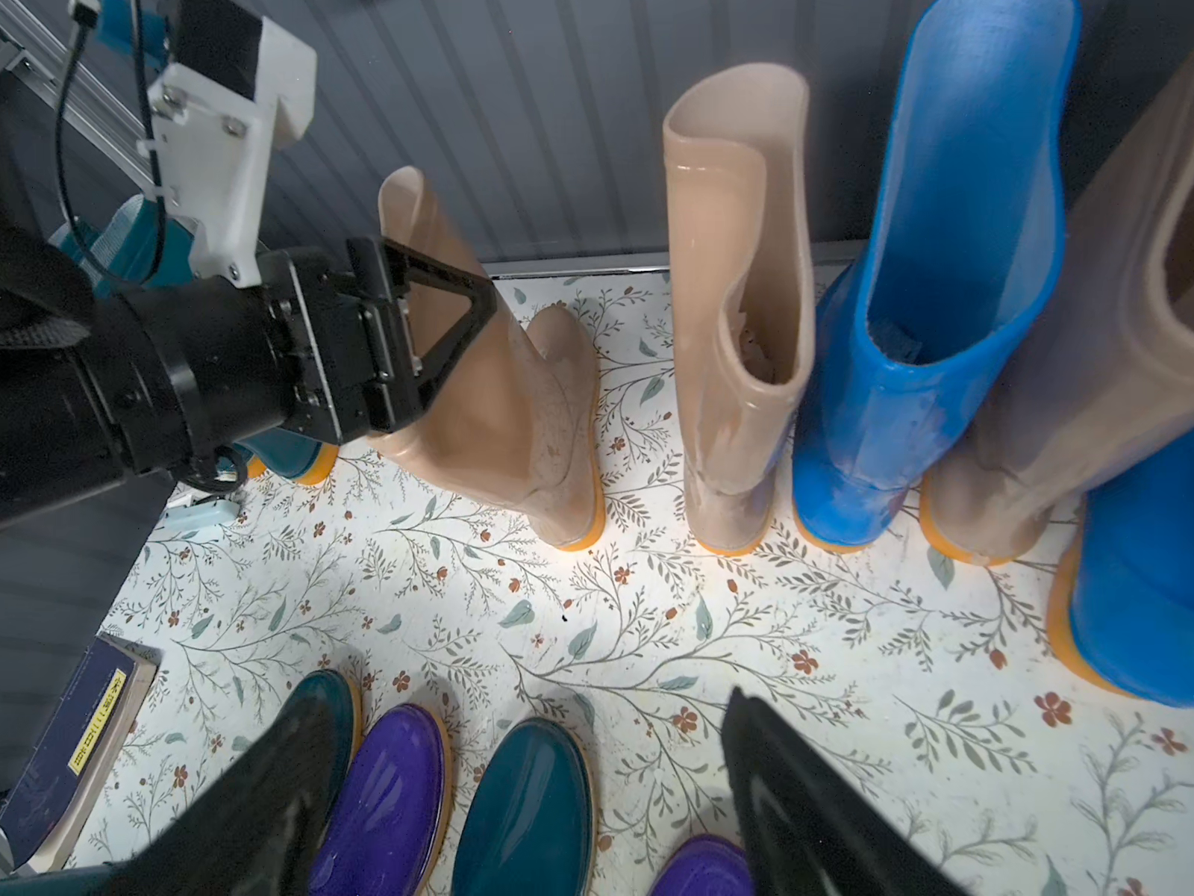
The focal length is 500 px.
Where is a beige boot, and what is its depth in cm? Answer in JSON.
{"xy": [733, 128], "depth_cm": 21.6}
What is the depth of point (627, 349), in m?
0.514
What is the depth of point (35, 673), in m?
0.620
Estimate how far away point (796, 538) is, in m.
0.383
